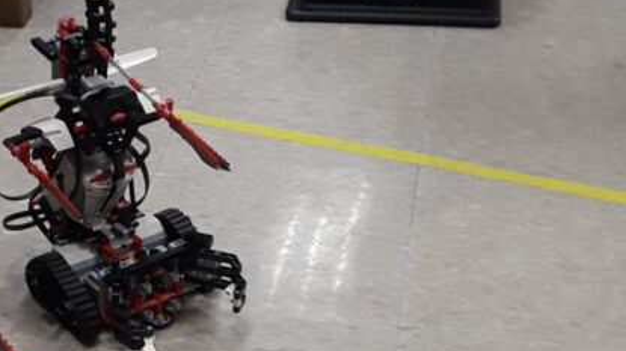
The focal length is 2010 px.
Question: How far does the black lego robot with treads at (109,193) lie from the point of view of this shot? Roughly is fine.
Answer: about 2.1m

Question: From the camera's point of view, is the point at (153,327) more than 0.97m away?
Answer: yes

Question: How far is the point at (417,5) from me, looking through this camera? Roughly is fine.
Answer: about 2.7m

